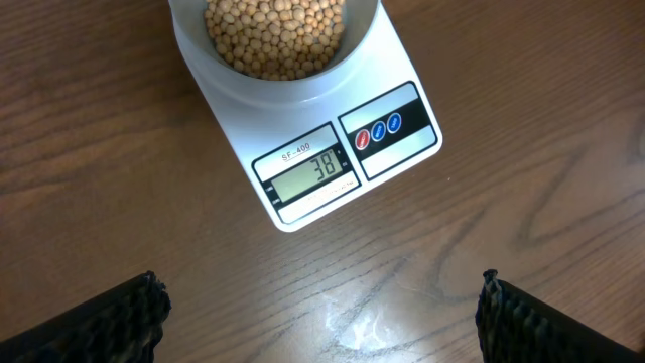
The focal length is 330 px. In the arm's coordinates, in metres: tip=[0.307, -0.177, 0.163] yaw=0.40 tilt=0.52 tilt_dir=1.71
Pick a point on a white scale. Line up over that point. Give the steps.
White scale: at (330, 131)
Spot straight below the gripper: (293, 232)
Offset right in the picture: about 0.025 m
Offset up in the picture: about 0.078 m
Picture right, in the arm's axes = (cos(yaw), sin(yaw)) = (cos(0.40), sin(0.40)) = (0.921, 0.389)
Picture up, in the arm's axes = (-sin(yaw), cos(yaw)) = (-0.389, 0.921)
Move = offset right * picture right + offset up * picture up = 0.025 * (0.921, 0.389) + 0.078 * (-0.389, 0.921) = (-0.007, 0.082) m
Goal = tip + move = (0.307, -0.177) + (-0.007, 0.082) = (0.300, -0.095) m
Distance to move = sqrt((-0.007)^2 + 0.082^2) = 0.082 m
Already lined up (within 0.02 m)? 0.082 >= 0.02, so no
